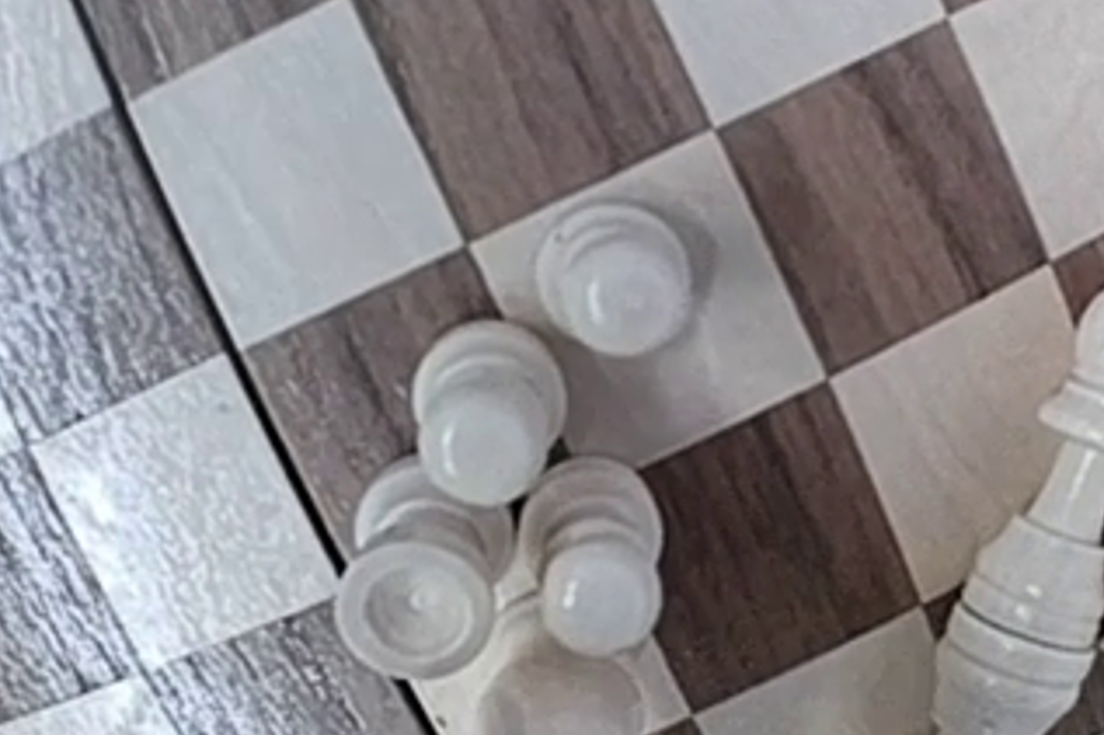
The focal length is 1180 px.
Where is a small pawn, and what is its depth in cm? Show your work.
Position in the image: (416, 604)
Endpoints: (356, 556), (491, 592)
Apparent size = √((491 - 356)² + (592 - 556)²) = 140 px
Real size ≈ 1.2 cm
Distance from the camera = focal length × real size / apparent size = 1180 × 1.2 / 140 = 10.1 cm
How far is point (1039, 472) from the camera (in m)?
0.127
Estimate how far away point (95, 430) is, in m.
0.129
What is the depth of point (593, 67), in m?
0.127
